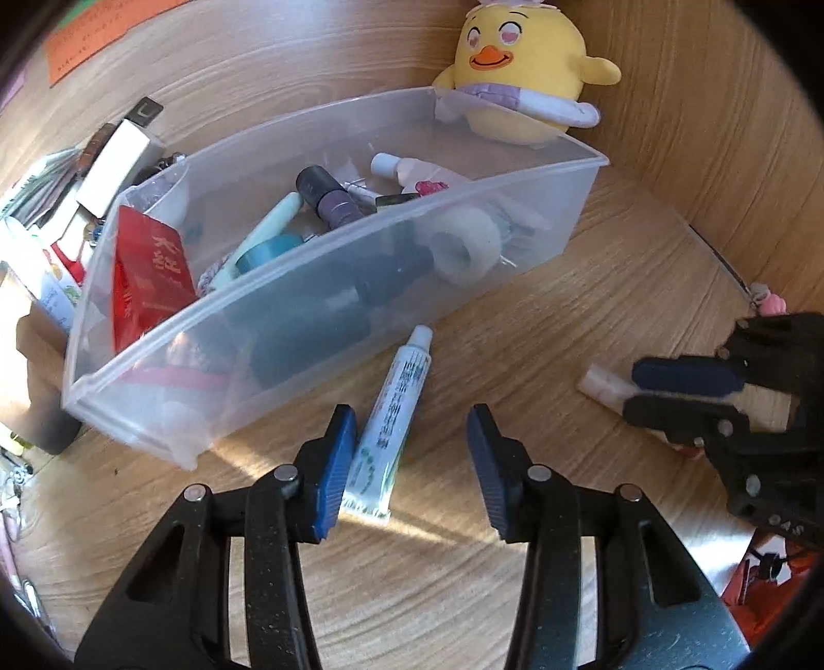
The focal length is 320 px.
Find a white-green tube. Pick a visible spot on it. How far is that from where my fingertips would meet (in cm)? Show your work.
Where the fingertips would meet: at (411, 416), depth ~ 13.1 cm
White-green tube: at (392, 413), depth ~ 12.1 cm
Ahead = object depth - fingertip depth = 12.1 - 13.1 = -1.0 cm
Right of the fingertips ~ -0.8 cm
Down from the fingertips ~ -0.4 cm
Total distance = sqrt(ahead**2 + right**2 + down**2) = sqrt((-1.0)**2 + (-0.8)**2 + (-0.4)**2) = 1.3 cm
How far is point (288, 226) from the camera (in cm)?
19.6
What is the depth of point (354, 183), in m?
0.233
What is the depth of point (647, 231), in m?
0.214
